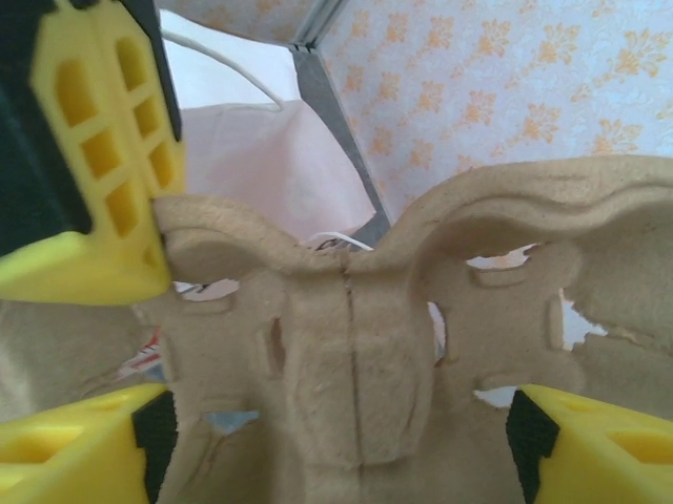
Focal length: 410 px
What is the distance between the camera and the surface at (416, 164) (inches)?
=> 27.7 inches
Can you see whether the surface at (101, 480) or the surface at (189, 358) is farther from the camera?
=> the surface at (189, 358)
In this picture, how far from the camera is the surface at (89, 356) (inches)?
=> 4.9 inches
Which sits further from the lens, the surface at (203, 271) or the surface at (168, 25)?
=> the surface at (168, 25)
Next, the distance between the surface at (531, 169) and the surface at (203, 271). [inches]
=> 3.4 inches
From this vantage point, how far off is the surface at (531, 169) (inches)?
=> 3.7 inches
